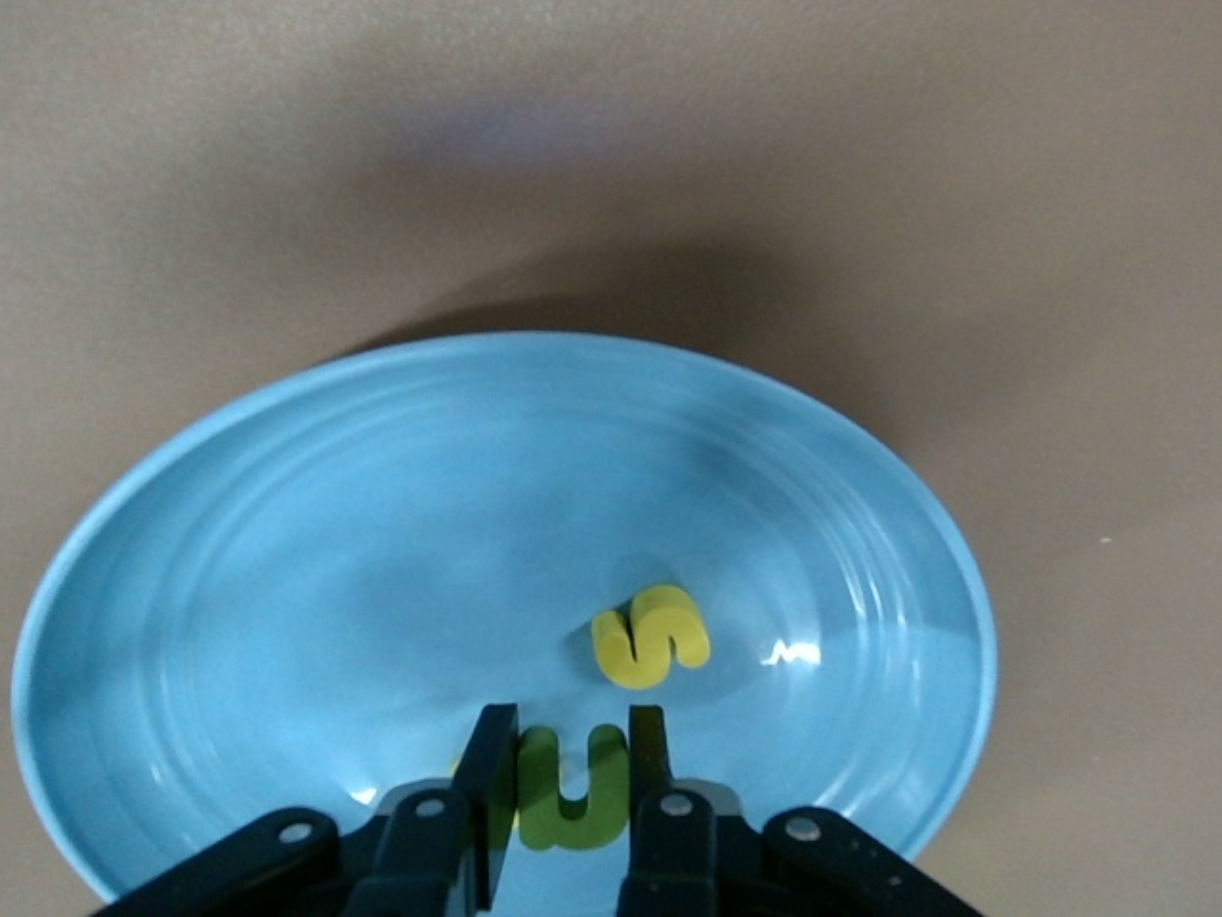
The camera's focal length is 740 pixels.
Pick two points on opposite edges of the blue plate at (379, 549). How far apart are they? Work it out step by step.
Actual size ≈ 17.2 cm
Edge pixels: (22, 630), (980, 580)
Size in pixels = √((980 − 22)² + (630 − 580)²) = 959 px
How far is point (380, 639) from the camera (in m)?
0.161
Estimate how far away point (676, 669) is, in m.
0.173
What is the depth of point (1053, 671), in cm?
19.5
